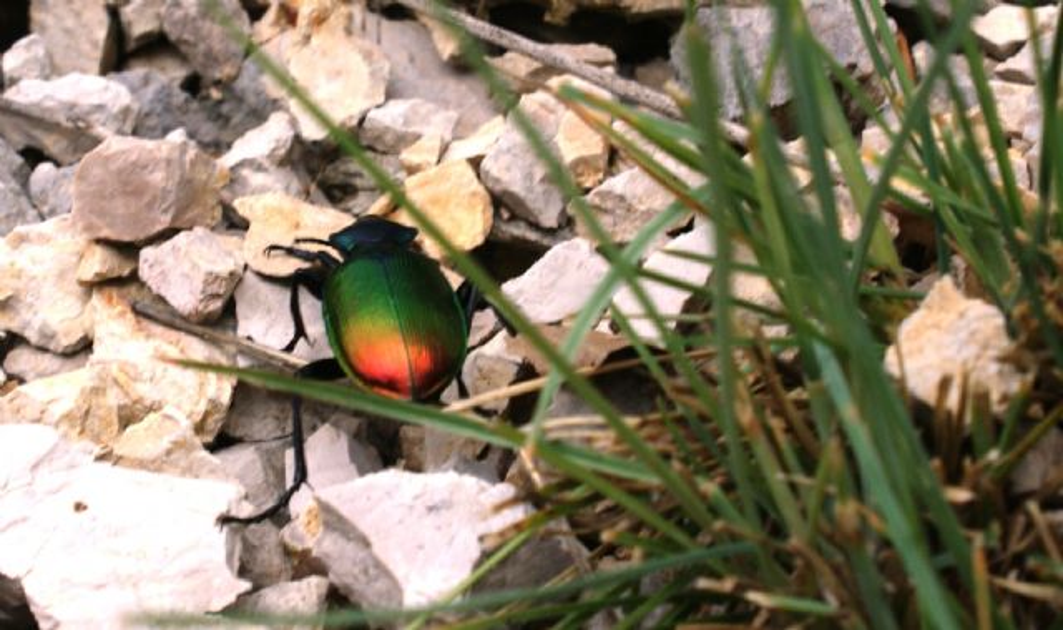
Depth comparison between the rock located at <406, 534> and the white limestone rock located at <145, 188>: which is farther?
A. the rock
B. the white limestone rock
B. the white limestone rock
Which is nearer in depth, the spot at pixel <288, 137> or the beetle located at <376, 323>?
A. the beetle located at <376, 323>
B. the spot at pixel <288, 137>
A. the beetle located at <376, 323>
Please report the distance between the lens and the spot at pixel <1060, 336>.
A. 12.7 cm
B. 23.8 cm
B. 23.8 cm
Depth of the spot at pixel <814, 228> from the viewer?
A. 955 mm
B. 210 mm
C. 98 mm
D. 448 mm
B. 210 mm
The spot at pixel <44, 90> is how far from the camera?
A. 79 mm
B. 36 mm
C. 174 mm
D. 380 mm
D. 380 mm
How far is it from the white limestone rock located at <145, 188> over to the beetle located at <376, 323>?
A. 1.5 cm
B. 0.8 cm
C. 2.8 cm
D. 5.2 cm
D. 5.2 cm
